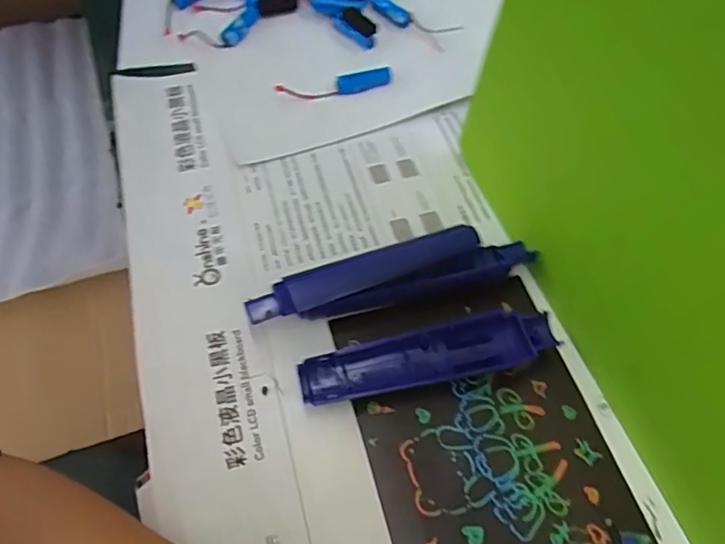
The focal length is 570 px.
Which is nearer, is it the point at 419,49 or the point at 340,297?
the point at 340,297

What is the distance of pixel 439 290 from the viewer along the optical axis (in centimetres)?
39.8

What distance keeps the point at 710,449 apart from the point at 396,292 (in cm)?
43.3

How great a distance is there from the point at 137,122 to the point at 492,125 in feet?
0.961

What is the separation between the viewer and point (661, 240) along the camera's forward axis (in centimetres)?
54.1

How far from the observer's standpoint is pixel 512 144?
45.2 cm

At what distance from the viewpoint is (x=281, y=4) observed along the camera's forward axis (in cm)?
54.7

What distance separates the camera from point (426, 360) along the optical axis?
1.245 ft

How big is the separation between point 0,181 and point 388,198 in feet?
1.604

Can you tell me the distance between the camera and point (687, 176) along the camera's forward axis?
50.3 cm

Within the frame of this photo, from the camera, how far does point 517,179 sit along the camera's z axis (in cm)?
48.2

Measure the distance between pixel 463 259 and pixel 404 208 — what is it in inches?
3.01

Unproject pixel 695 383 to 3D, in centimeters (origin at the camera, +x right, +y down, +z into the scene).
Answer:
(34.4, 11.5, 59.3)

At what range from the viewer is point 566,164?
47.5 cm

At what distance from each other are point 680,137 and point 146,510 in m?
0.487

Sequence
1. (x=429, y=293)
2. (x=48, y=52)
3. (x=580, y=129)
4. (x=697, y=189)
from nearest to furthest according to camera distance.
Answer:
(x=429, y=293) → (x=580, y=129) → (x=697, y=189) → (x=48, y=52)

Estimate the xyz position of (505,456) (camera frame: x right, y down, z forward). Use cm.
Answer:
(8.7, 11.3, 35.1)

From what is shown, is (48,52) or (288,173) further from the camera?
(48,52)

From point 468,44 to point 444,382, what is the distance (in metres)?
0.327

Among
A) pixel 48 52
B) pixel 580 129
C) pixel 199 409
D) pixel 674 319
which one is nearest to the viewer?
pixel 199 409

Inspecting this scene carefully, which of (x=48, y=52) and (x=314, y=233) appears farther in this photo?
(x=48, y=52)

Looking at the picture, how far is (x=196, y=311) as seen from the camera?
395 millimetres

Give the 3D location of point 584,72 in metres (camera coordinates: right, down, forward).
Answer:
(0.158, -0.142, 0.409)
